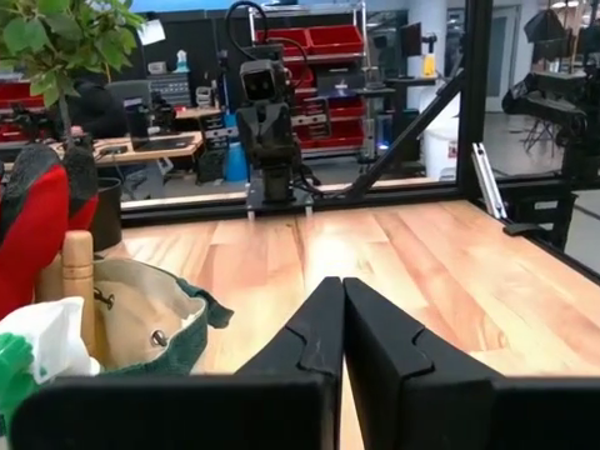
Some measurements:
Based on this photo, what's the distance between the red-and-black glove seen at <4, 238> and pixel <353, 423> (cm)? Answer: about 25.7 centimetres
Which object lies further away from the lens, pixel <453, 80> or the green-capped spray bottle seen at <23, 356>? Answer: pixel <453, 80>
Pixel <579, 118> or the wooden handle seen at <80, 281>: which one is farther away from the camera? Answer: pixel <579, 118>
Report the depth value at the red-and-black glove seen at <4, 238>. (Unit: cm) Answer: about 21.5 centimetres
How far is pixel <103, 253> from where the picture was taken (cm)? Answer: about 65.0 centimetres
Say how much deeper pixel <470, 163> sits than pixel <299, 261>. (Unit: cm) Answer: about 18.2 centimetres
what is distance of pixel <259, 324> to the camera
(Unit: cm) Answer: about 43.2 centimetres
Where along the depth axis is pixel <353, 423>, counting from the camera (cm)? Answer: about 30.0 centimetres
